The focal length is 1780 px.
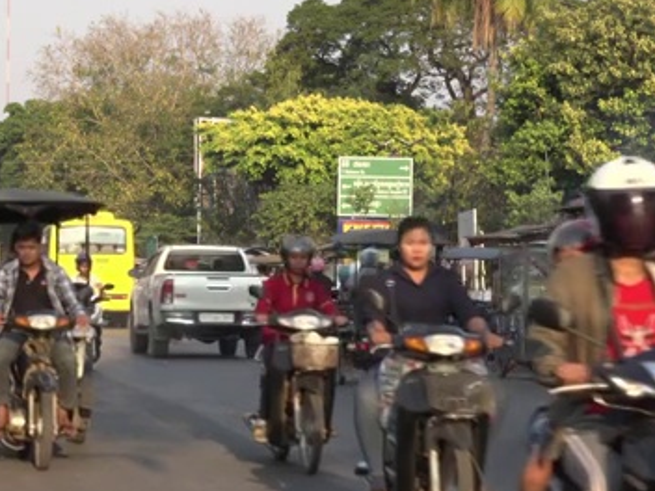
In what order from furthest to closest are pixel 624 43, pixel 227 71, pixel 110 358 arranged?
pixel 227 71
pixel 624 43
pixel 110 358

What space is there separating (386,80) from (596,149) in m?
26.6

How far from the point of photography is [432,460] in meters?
8.75

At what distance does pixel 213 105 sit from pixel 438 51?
9.95 m

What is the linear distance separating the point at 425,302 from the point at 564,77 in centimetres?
3321

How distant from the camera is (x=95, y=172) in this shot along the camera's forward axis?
7045 centimetres

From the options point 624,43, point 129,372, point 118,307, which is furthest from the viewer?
point 118,307

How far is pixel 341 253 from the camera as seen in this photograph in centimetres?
3999

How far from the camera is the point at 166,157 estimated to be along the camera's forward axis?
71.1m

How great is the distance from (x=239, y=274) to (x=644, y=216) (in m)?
24.0

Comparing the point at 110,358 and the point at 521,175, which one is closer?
the point at 110,358

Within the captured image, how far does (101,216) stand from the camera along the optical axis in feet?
165

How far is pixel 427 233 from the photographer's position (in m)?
9.88

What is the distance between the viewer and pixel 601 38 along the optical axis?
135 ft

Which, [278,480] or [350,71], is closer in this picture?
[278,480]

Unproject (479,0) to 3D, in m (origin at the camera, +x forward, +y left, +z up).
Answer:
(47.20, -4.00, 6.46)

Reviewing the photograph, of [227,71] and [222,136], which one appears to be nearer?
[222,136]

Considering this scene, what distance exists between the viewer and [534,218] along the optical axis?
4385 centimetres

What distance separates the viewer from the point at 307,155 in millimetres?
61503

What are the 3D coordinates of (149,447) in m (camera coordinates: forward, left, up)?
(14.86, 1.48, -1.69)

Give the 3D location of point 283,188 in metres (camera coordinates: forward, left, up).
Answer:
(61.36, 1.51, 1.95)

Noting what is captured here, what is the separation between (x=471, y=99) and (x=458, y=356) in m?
58.4

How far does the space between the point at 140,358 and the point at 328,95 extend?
4012cm
